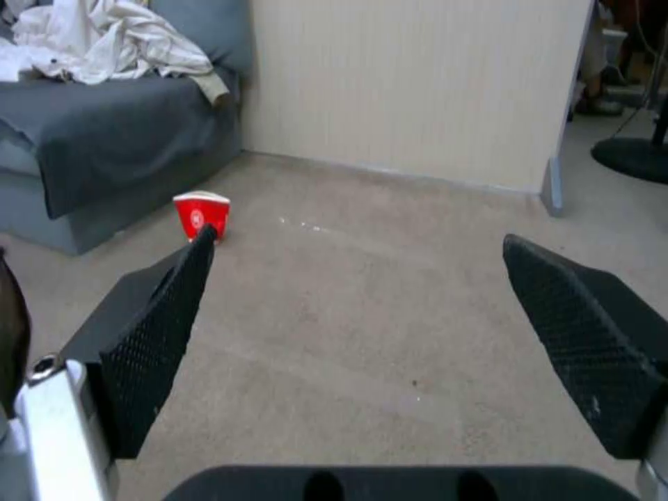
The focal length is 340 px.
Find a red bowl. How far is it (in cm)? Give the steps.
Location: (201, 213)
Opposite edges: (178, 214), (228, 216)
Apparent size = sqrt((228 - 178)^2 + (216 - 214)^2) = 50 px
Actual size: about 13.3 cm
Depth = focal length * actual size / apparent size = 340 * 13.3 / 50 = 90.4 cm
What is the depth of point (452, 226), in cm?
101.0
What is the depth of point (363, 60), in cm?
119.9
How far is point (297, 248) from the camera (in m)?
0.915
